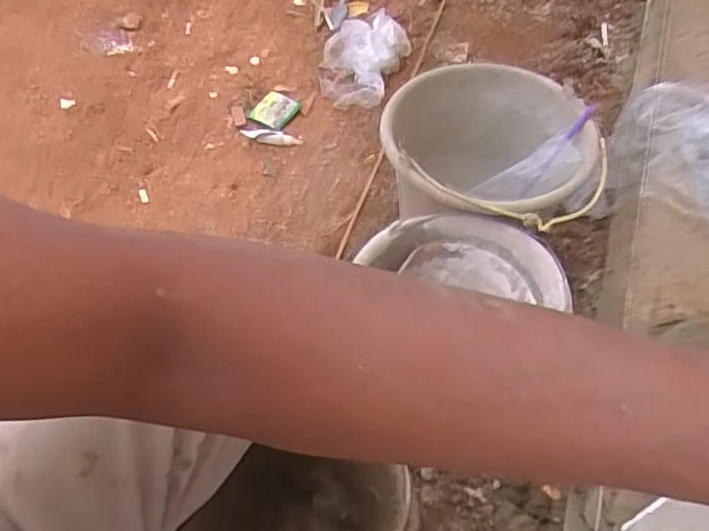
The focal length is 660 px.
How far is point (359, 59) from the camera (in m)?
1.181
